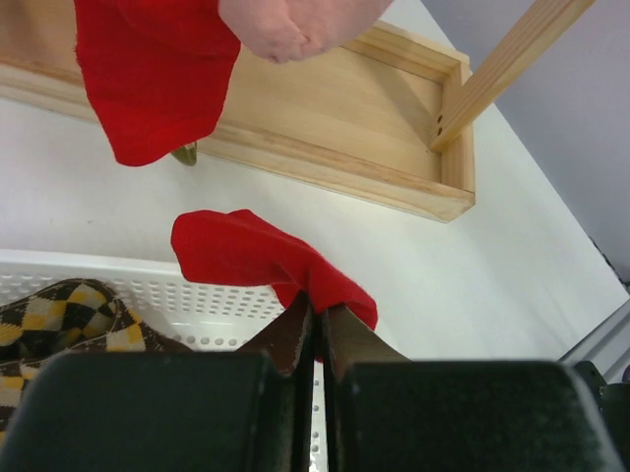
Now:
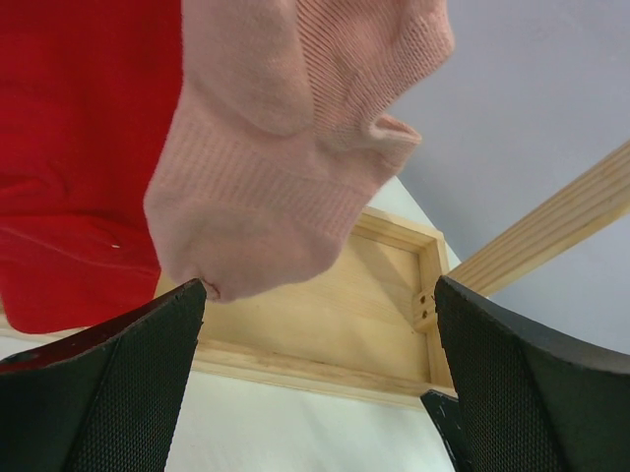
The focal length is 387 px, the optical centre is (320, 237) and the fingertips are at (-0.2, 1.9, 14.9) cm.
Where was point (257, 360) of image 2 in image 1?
[263, 137]
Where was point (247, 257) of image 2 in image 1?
out of view
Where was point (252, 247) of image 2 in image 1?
out of view
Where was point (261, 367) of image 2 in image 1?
[267, 144]
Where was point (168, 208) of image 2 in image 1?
out of view
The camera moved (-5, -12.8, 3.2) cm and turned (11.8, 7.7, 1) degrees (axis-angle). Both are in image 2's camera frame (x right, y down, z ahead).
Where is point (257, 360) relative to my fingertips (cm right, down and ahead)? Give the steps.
In image 1: (263, 137)
Lens distortion: small
Without the rotation = (263, 137) rotated by (-11.8, -7.7, -1) degrees = (210, 219)
Shift in y = 219 - 360 = -141 px
Pixels from centre = 219 - 237 = -18 px
Depth = (focal length * move down - pixels from centre * move ahead) / shift = (387 * (-12.8) - (-18) * 3.2) / (-141) = (-4953.6 - (-57.6)) / (-141) = -4896 / (-141) = 34.7 cm
Right of the camera = (x - centre x) * depth / focal length = (257 - 320) * 34.7 / 387 = -5.6 cm
Down from the camera = (y - centre y) * depth / focal length = (360 - 237) * 34.7 / 387 = 11.0 cm
Offset = (right, down, depth) - fingertips = (-5.6, 11.0, 34.7) - (-0.2, 1.9, 14.9) = (-5.4, 9.1, 19.8) cm
Between the fingers? no
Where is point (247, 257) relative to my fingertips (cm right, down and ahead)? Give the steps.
In image 1: out of view, so can't triangulate
Estimated depth ~ 14.7 cm
Right of the camera = (x - centre x) * depth / focal length = (247 - 320) * 14.7 / 387 = -2.8 cm
Down from the camera = (y - centre y) * depth / focal length = (257 - 237) * 14.7 / 387 = 0.8 cm
Offset = (right, down, depth) - fingertips = (-2.8, 0.8, 14.7) - (-0.2, 1.9, 14.9) = (-2.6, -1.1, -0.2) cm
Between the fingers? maybe
